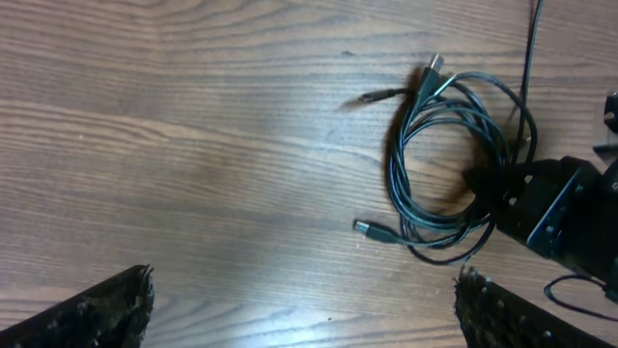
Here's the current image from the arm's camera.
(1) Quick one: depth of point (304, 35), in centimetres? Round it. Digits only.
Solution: 29
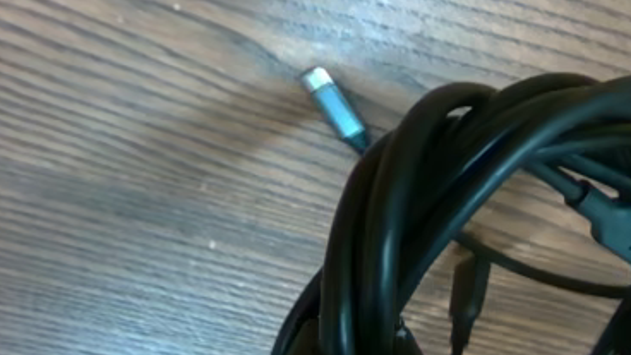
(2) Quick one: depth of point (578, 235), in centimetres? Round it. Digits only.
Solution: 24
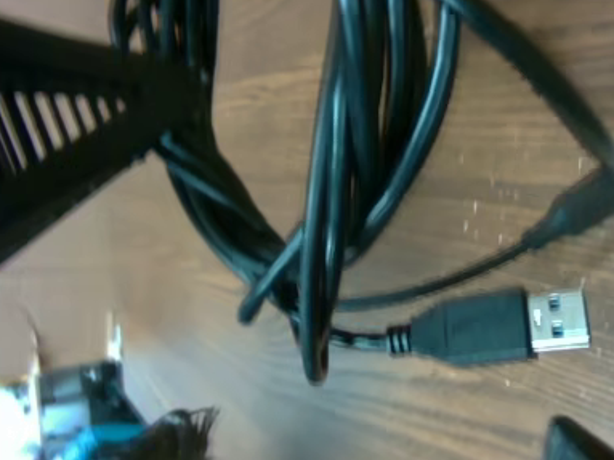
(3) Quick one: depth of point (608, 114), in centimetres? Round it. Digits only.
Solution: 17
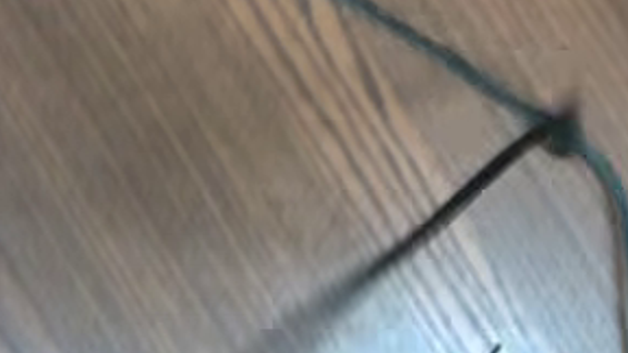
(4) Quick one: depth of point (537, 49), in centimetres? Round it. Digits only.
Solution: 29
